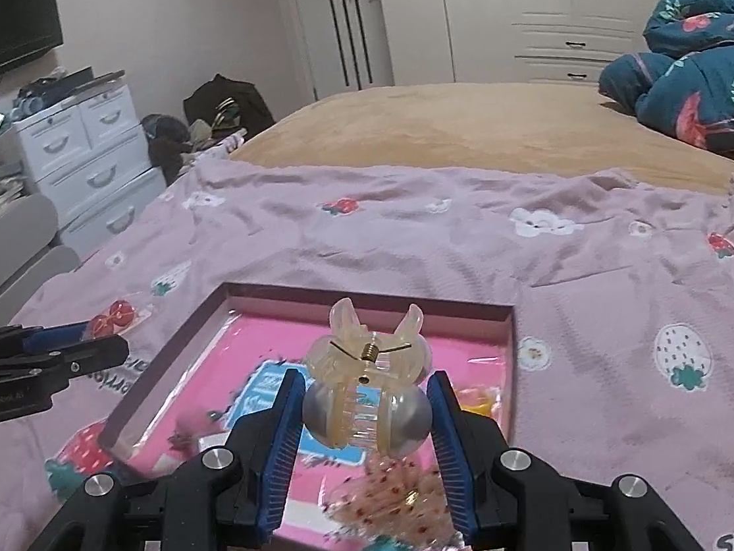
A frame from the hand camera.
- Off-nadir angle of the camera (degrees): 54
